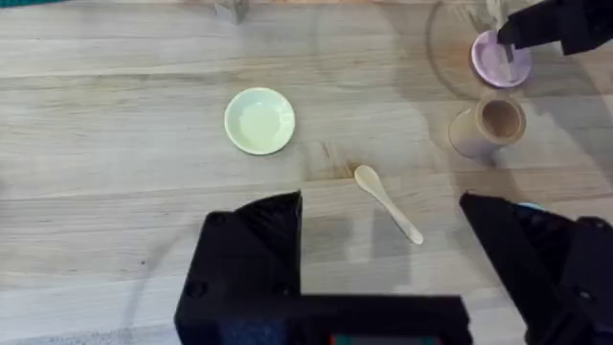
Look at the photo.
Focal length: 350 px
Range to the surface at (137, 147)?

0.388 meters.

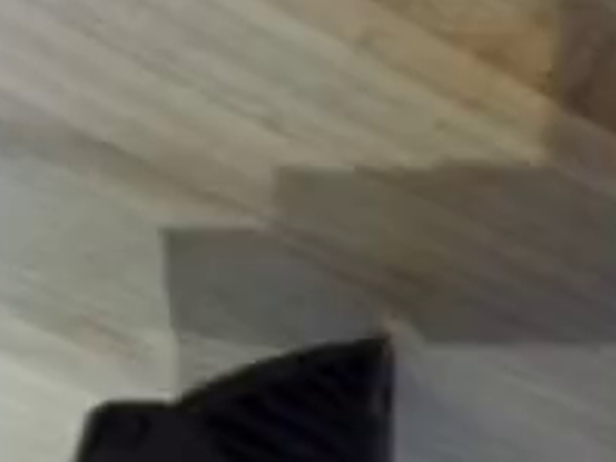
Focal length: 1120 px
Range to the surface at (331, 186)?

0.192 meters.

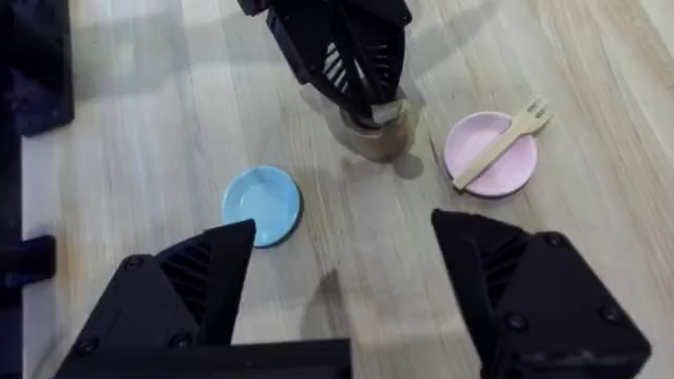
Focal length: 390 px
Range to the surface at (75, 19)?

0.494 meters.

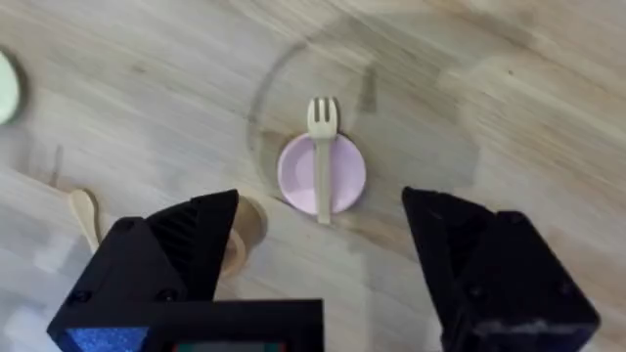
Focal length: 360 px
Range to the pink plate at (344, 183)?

0.325 meters.

